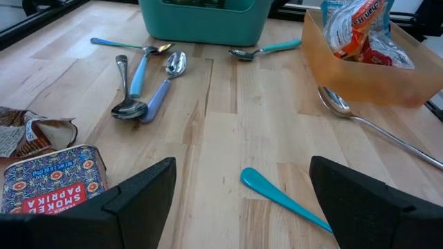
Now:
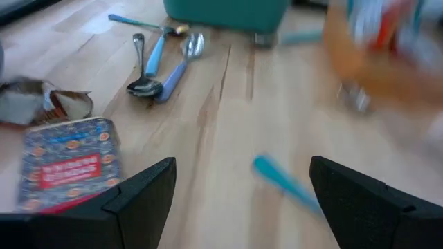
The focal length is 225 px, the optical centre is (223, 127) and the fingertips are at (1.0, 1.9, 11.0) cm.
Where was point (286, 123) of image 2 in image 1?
[271, 133]
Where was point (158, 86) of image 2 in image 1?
[142, 107]
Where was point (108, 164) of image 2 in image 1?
[93, 192]
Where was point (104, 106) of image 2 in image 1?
[89, 132]
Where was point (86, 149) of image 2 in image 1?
[70, 179]
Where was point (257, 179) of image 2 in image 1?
[245, 191]
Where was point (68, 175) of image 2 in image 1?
[52, 207]
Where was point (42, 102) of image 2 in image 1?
[24, 133]
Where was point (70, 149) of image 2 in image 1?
[54, 180]
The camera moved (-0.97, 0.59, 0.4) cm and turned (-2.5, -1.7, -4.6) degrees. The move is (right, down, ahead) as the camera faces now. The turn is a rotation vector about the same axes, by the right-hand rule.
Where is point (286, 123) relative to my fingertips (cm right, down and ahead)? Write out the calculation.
Match in image 1: (271, 133)
Lens distortion: small
With the camera's turn undone = (271, 133) rotated by (2.5, 1.7, 4.6) degrees = (278, 127)
Shift in x = 278 - 286 = -8 px, too small to triangulate
Estimated depth ≈ 28.7 cm
Right of the camera = (x - centre x) * depth / focal length = (286 - 223) * 28.7 / 225 = 8.0 cm
Down from the camera = (y - centre y) * depth / focal length = (123 - 127) * 28.7 / 225 = -0.5 cm
From the fingertips = (right, down, depth) - fingertips = (8.0, -0.5, 28.7) - (1.0, 1.9, 11.0) = (7.0, -2.4, 17.7) cm
Between the fingers? no
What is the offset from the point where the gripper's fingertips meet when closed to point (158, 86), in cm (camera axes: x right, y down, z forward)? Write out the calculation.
Match in image 1: (142, 107)
Lens distortion: small
With the camera's turn undone = (142, 107) rotated by (2.5, 1.7, 4.6) degrees = (151, 91)
Shift in x = 151 - 158 = -7 px, too small to triangulate
Estimated depth ≈ 28.2 cm
Right of the camera = (x - centre x) * depth / focal length = (158 - 223) * 28.2 / 225 = -8.1 cm
Down from the camera = (y - centre y) * depth / focal length = (86 - 127) * 28.2 / 225 = -5.1 cm
From the fingertips = (right, down, depth) - fingertips = (-8.1, -5.1, 28.2) - (1.0, 1.9, 11.0) = (-9.1, -7.0, 17.2) cm
Between the fingers? no
